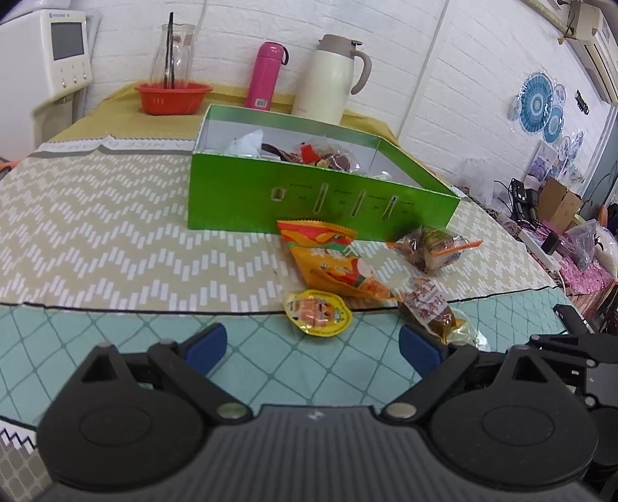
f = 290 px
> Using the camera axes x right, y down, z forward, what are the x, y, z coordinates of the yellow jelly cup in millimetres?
(0, 35, 176)
